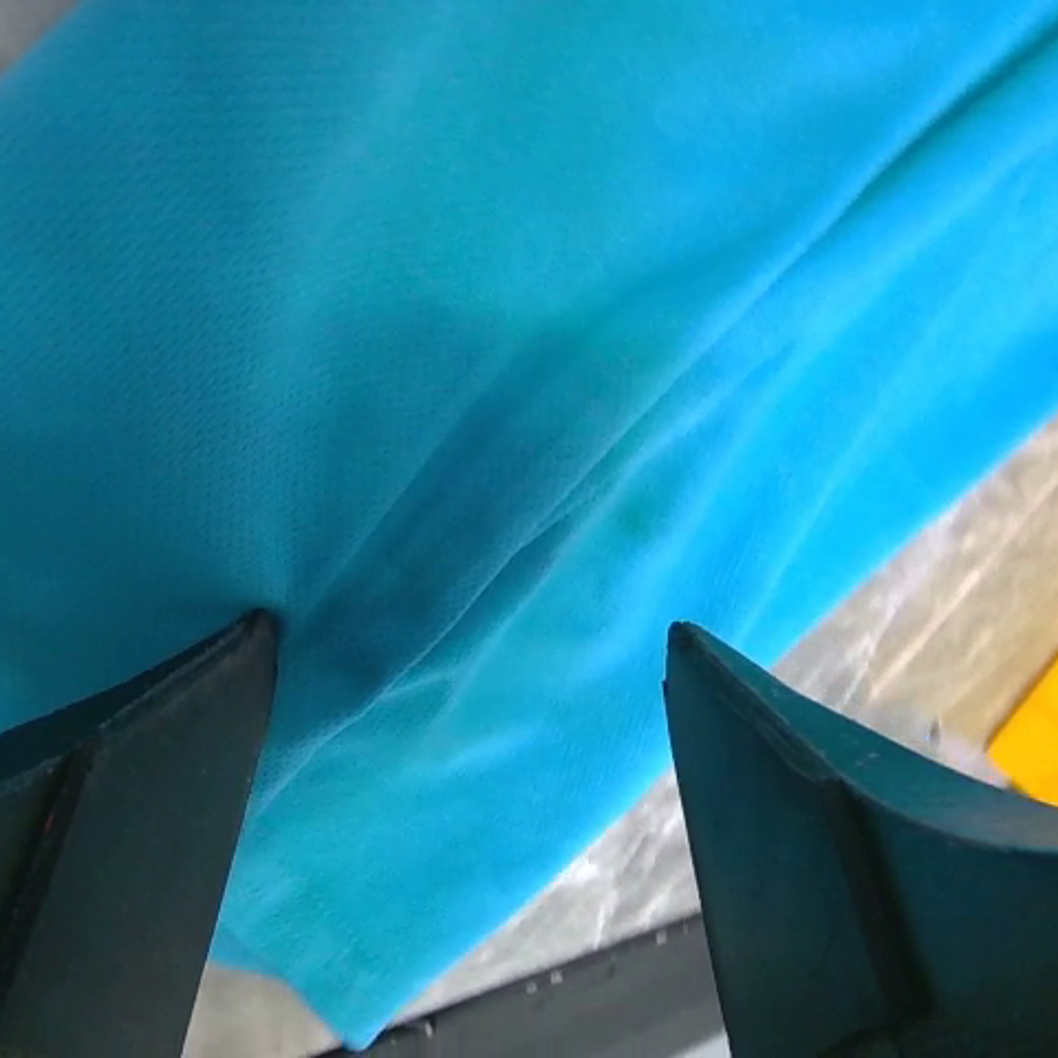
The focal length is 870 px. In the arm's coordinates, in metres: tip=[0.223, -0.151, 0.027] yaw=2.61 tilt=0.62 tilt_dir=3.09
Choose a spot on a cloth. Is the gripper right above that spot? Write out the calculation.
Cloth: pixel (479, 340)
Where the gripper would land: (442, 613)
Offset right in the picture ≈ 0.012 m
Offset up in the picture ≈ 0.047 m
Picture right, in the arm's axes = (cos(yaw), sin(yaw)) = (cos(2.61), sin(2.61)) = (-0.862, 0.507)
Picture up, in the arm's axes = (-sin(yaw), cos(yaw)) = (-0.507, -0.862)
Move = offset right × picture right + offset up × picture up = 0.012 × (-0.862, 0.507) + 0.047 × (-0.507, -0.862) = (-0.034, -0.034) m
Goal = tip + move = (0.223, -0.151) + (-0.034, -0.034) = (0.189, -0.185) m
Distance to move = √((-0.034)² + (-0.034)²) = 0.048 m
Lined up (within 0.02 m)? 0.048 ≥ 0.02, so no
